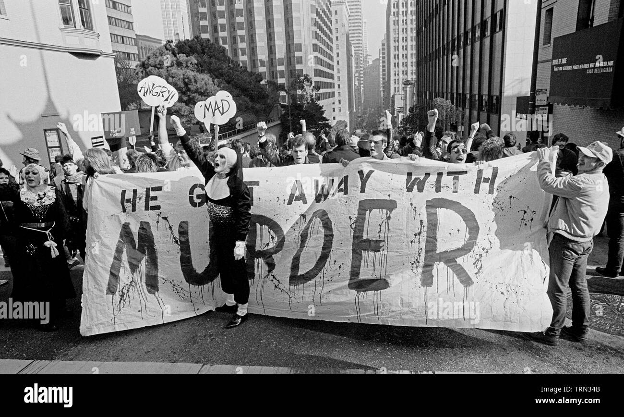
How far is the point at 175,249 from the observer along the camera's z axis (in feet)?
16.1

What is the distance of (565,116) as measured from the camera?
51.2ft

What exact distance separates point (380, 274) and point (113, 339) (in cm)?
293

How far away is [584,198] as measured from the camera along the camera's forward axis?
12.8 ft

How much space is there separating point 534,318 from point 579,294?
1.76ft

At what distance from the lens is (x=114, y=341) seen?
4574mm

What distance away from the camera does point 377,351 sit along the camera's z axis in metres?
4.09

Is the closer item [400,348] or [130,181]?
[400,348]

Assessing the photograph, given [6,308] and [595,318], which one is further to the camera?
[6,308]

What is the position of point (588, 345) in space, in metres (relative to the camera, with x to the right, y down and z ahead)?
(2.59, 1.28, 4.03)

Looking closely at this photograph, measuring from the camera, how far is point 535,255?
4.14 m

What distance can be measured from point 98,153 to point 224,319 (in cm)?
274

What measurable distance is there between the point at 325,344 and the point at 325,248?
0.97 m

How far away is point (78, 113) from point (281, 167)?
1675 centimetres

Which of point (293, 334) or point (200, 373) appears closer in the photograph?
point (200, 373)

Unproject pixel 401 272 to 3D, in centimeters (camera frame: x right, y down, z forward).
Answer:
(90, 64, 430)

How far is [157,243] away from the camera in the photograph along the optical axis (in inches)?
193

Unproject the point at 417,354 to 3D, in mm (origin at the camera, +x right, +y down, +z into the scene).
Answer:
(989, 1365, 4016)

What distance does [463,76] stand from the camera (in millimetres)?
36969

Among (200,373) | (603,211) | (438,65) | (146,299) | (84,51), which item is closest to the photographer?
(200,373)

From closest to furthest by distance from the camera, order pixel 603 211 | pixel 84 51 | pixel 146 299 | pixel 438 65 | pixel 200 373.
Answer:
pixel 200 373 → pixel 603 211 → pixel 146 299 → pixel 84 51 → pixel 438 65

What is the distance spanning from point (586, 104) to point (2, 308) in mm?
14319

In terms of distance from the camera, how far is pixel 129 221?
491 centimetres
